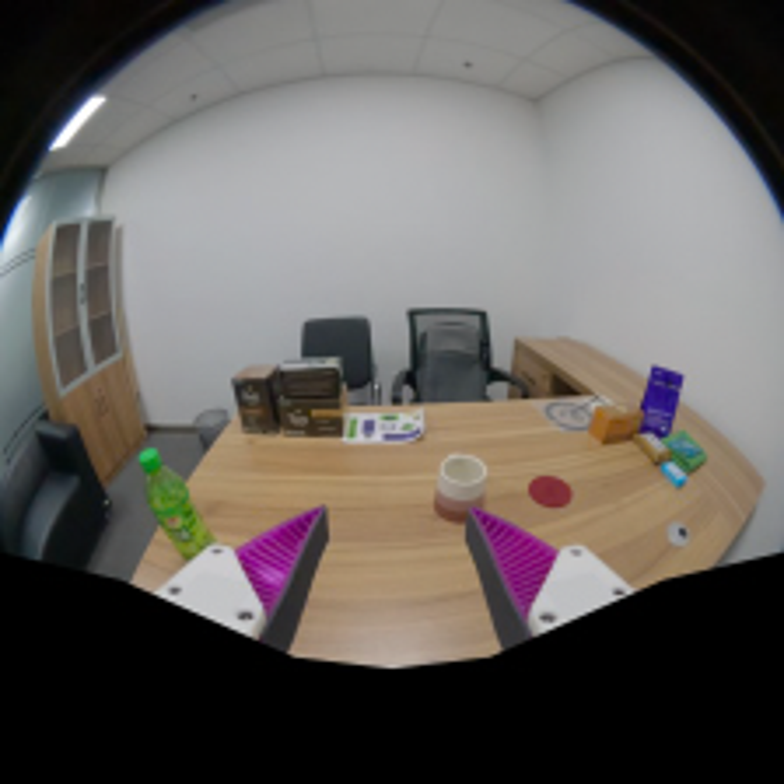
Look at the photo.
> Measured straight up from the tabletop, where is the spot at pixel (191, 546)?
Relative to the tabletop, the height of the spot at pixel (191, 546) is 6.8 cm.
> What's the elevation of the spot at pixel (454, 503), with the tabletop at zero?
Measured up from the tabletop, the spot at pixel (454, 503) is at 3.9 cm.
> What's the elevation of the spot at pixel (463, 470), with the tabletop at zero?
Relative to the tabletop, the height of the spot at pixel (463, 470) is 5.4 cm.
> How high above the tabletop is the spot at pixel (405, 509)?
Measured up from the tabletop, the spot at pixel (405, 509) is at 0.0 cm.
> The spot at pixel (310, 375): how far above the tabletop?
Relative to the tabletop, the height of the spot at pixel (310, 375) is 15.2 cm.
